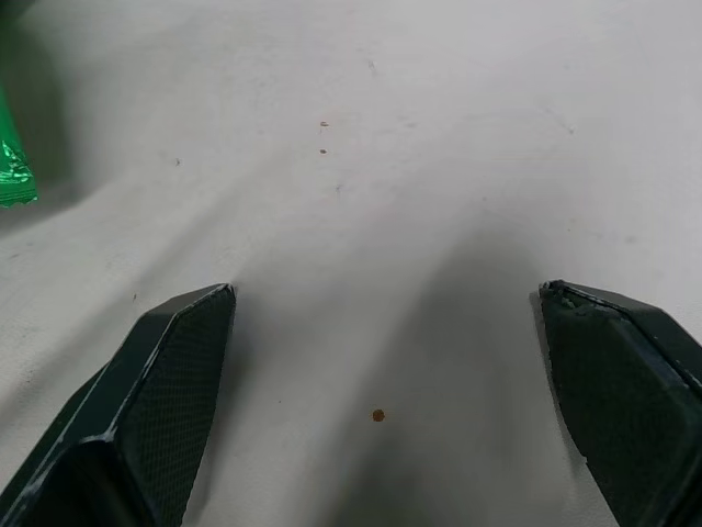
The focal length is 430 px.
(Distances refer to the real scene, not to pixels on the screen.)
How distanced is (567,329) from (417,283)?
0.03 m

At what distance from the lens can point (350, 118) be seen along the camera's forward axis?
0.13m

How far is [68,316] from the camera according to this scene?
0.315 ft

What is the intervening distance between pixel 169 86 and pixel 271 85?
3.2 centimetres

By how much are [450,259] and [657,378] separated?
0.171ft

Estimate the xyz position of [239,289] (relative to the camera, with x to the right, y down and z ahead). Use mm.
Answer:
(-25, 6, 103)

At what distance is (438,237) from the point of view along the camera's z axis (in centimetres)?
11.0

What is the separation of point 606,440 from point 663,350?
2.0 centimetres

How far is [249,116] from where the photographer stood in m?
0.13

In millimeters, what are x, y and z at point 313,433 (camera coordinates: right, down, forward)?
(-7, 34, 88)

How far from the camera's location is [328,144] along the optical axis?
12.4 cm

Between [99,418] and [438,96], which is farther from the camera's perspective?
[438,96]

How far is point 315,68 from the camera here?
5.51 inches

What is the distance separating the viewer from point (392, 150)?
12.3cm

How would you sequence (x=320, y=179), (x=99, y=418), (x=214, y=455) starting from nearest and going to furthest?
(x=99, y=418) → (x=214, y=455) → (x=320, y=179)

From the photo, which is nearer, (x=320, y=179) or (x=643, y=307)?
(x=643, y=307)

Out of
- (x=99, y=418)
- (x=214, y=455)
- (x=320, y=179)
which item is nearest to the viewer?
(x=99, y=418)

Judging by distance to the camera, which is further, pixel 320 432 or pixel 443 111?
pixel 443 111

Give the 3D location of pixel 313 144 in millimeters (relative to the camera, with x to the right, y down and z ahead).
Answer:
(-9, -34, 124)

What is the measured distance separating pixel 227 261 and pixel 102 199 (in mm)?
39

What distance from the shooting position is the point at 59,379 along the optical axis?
0.294 ft

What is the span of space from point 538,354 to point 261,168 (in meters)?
0.08

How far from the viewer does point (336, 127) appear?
127mm
